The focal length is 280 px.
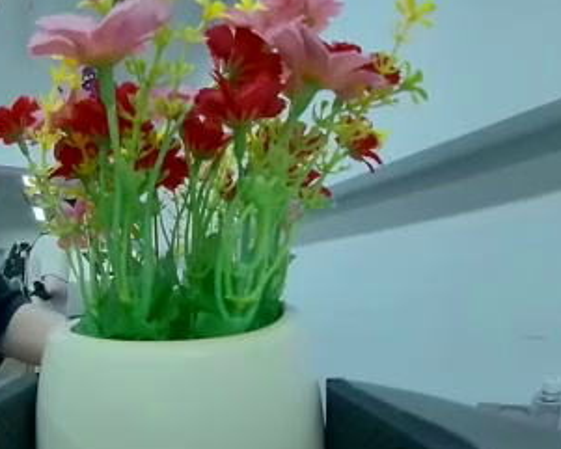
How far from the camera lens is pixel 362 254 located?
1046mm

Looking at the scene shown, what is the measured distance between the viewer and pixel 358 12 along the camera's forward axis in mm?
885

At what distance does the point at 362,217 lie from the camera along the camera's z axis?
3.471 ft

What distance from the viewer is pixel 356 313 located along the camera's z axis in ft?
3.417

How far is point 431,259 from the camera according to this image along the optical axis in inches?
34.38

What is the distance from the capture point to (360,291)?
1.038m

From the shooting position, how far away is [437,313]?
2.791 feet

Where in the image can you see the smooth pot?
(176, 412)

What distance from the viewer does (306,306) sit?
4.009ft
